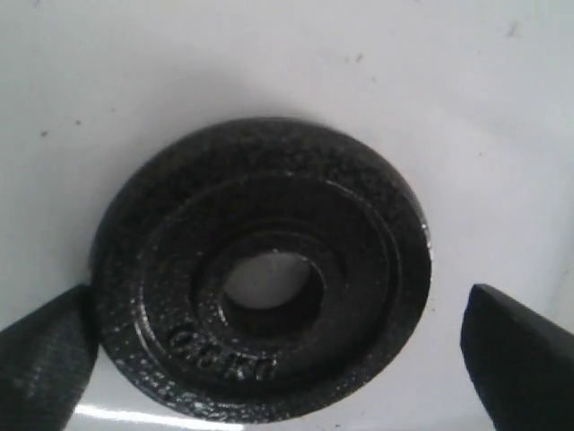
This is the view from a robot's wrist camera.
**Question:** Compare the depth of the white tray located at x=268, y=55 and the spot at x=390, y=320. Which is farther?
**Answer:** The spot at x=390, y=320 sits farther back.

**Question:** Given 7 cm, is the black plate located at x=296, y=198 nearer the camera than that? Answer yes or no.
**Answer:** No

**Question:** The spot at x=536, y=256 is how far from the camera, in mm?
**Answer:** About 151 mm from the camera.

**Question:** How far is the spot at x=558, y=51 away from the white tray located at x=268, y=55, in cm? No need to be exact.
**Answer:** Best guess: 8 cm.

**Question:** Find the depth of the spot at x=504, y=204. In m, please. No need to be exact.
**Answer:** Roughly 0.14 m from the viewpoint.

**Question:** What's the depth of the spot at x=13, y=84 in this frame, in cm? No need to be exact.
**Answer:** About 10 cm from the camera.

